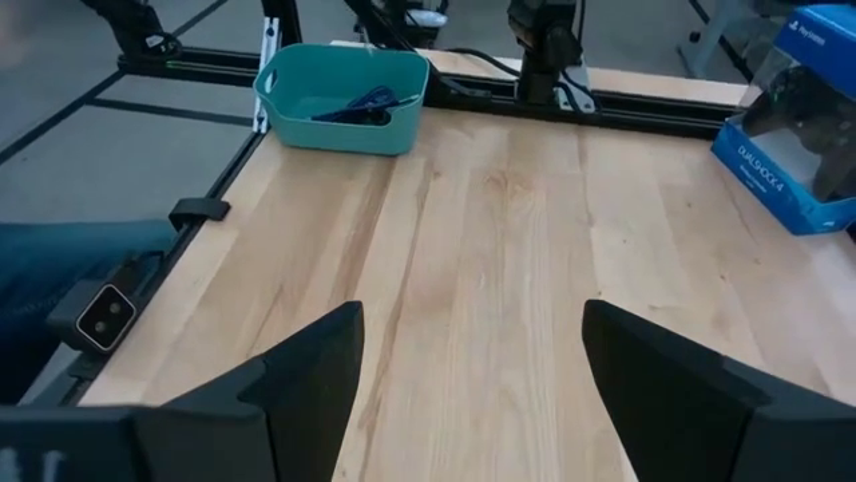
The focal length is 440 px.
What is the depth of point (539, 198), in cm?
49.5
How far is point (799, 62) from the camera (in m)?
0.447
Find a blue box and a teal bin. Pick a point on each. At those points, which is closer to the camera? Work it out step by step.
Blue box: pixel (785, 142), depth: about 47.9 cm
Teal bin: pixel (325, 74), depth: about 58.6 cm
Depths: 47.9 < 58.6
Closer to the camera: blue box
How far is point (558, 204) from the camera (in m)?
0.491
